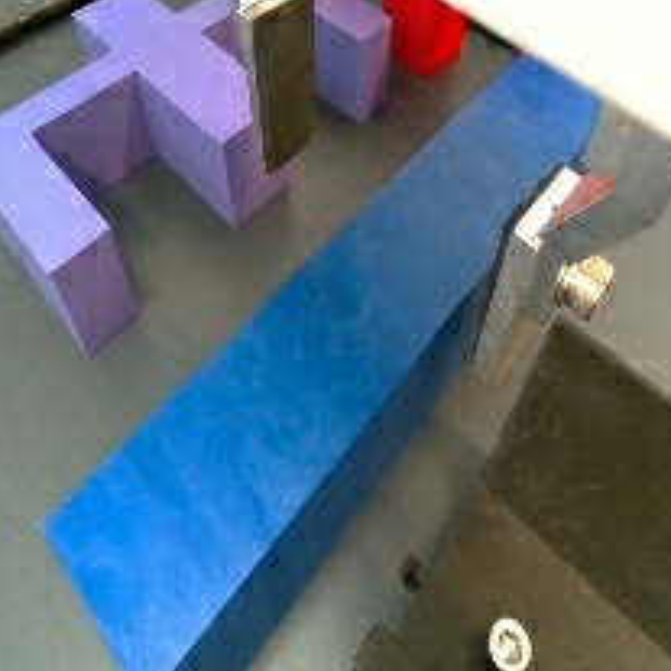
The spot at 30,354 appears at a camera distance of 17.0 centimeters.
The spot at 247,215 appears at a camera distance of 20.0 centimeters.
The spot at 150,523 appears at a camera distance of 10.4 centimeters.
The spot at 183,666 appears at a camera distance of 9.3 centimeters.
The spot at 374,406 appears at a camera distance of 11.7 centimeters.
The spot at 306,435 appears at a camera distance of 11.3 centimeters.
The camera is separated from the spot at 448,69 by 25.4 centimeters.
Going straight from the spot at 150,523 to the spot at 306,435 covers 3.5 centimeters.
